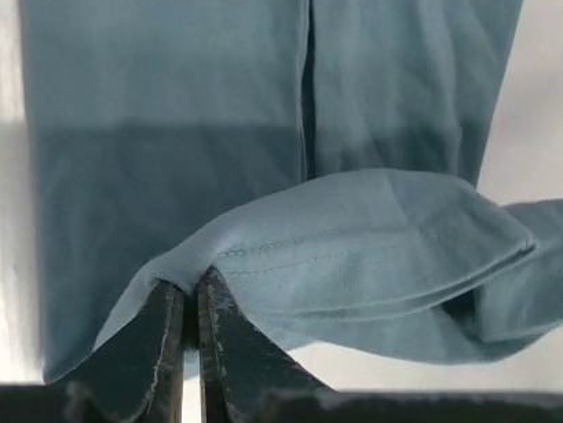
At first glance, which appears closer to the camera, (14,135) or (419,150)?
(14,135)

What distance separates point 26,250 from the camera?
0.218 m

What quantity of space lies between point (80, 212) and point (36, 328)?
0.167 feet

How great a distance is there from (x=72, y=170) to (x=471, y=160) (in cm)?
21.7

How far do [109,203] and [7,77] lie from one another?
0.200ft

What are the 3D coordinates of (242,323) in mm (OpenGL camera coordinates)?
(-7, -19, -104)

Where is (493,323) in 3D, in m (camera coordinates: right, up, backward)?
(0.072, -0.038, -0.218)

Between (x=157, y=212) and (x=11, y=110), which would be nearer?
(x=11, y=110)

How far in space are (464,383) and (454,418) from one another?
0.406 meters

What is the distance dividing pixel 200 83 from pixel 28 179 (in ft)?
0.256

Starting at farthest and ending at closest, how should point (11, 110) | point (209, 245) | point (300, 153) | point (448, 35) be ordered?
point (448, 35)
point (300, 153)
point (11, 110)
point (209, 245)

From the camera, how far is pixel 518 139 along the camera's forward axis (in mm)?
368

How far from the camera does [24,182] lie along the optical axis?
21.0 centimetres

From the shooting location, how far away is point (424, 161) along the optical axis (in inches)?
12.45

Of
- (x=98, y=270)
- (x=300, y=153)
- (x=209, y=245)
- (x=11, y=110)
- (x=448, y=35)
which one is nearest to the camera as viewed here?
(x=209, y=245)

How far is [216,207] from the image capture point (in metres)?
0.258

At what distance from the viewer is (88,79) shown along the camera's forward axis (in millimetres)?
213

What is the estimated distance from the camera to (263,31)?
0.250 m

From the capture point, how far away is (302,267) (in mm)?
186

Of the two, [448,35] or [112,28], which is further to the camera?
[448,35]

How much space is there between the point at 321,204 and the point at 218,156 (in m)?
0.073

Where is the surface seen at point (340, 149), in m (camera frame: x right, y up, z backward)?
(0.026, 0.029, -0.288)

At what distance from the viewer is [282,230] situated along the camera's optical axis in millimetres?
183
